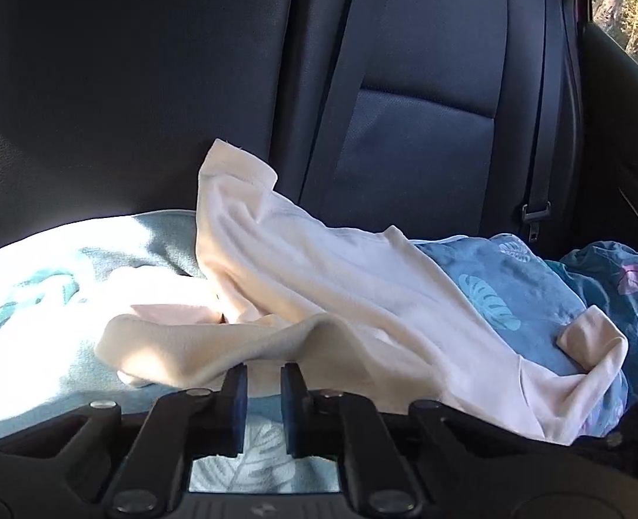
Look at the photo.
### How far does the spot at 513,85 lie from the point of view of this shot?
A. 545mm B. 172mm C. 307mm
A

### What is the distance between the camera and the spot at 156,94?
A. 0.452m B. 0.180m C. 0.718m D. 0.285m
D

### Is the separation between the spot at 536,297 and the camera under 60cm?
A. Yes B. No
A

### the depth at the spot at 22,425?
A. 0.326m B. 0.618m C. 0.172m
C

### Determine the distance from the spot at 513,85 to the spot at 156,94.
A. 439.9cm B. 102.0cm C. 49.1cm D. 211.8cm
C

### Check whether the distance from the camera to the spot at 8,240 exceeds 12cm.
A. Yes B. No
A

